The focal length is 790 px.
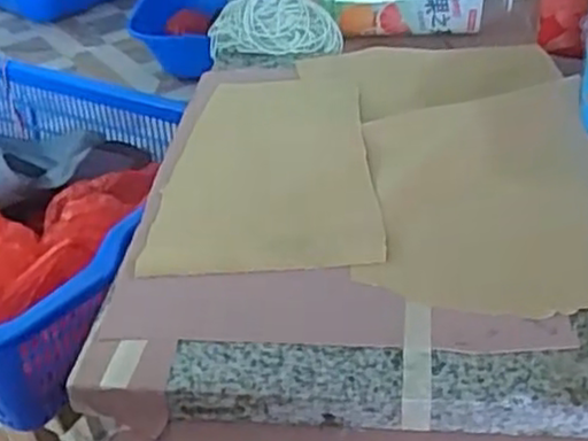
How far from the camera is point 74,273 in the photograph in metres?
0.656

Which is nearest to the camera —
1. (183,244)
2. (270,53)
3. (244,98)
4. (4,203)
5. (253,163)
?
(183,244)

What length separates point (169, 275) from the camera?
48.3cm

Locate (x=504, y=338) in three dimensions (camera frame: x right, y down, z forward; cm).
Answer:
(11.4, 6.4, 42.4)

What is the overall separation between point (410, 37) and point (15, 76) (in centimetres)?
51.3

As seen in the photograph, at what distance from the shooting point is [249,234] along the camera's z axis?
0.510 meters

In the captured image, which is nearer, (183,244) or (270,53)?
(183,244)

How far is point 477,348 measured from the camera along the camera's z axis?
0.421 metres

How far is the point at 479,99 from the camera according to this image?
592 mm

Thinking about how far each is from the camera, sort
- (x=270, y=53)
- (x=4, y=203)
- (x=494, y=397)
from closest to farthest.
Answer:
(x=494, y=397), (x=270, y=53), (x=4, y=203)

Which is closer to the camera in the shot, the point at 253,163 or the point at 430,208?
the point at 430,208

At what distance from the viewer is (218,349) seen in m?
0.434

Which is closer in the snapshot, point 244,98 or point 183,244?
point 183,244

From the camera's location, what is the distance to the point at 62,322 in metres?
0.680

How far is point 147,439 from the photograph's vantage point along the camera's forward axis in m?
0.423

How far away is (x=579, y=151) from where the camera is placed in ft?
1.753

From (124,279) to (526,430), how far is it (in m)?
0.246

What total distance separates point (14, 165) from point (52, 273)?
0.895 feet

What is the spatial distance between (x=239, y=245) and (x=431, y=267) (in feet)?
0.395

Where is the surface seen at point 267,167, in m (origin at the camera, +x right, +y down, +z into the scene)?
(-0.019, -0.038, 0.563)

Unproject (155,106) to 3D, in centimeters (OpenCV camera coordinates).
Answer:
(-15.5, -12.8, 90.9)

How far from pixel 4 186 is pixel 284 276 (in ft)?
1.557

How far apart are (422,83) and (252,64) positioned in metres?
0.162
